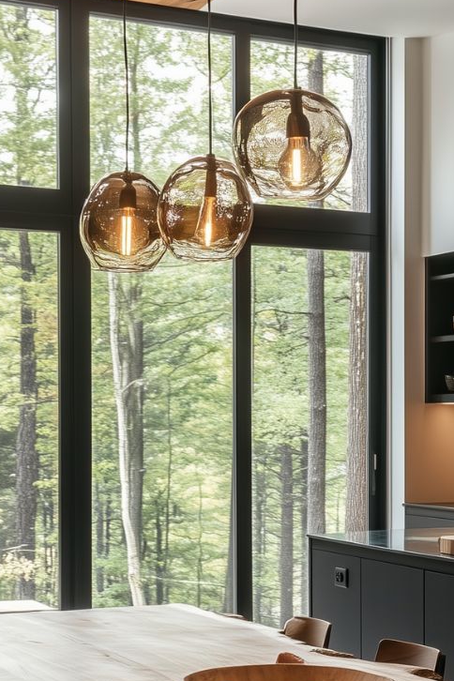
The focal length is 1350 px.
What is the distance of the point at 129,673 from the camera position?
9.58ft

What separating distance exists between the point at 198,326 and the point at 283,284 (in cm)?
54

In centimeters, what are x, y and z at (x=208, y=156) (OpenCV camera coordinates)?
(-4, -43, 327)

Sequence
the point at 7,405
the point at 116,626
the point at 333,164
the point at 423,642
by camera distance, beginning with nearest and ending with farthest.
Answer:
the point at 333,164, the point at 116,626, the point at 423,642, the point at 7,405

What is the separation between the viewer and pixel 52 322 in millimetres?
6194

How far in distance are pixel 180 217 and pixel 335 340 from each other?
3.74 meters

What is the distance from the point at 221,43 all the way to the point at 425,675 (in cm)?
434

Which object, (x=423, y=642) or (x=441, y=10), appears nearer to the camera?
(x=423, y=642)

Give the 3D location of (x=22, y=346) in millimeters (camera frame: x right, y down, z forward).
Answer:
(-902, 35, 6119)

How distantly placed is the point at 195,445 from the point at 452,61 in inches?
91.7

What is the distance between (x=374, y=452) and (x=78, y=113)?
7.35 feet

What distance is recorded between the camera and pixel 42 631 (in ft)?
12.0

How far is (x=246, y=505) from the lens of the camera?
654cm

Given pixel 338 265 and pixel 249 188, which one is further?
pixel 338 265

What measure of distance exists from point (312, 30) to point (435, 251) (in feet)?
4.09

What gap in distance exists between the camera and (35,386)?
20.1 feet

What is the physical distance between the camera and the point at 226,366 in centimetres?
659

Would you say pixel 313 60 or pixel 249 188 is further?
pixel 313 60

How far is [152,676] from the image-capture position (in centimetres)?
286

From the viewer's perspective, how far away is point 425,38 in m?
7.10

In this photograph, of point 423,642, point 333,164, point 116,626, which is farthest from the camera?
point 423,642

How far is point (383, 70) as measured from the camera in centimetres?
714

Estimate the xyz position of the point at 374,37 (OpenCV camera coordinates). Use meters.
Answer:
(0.76, -1.54, 7.11)
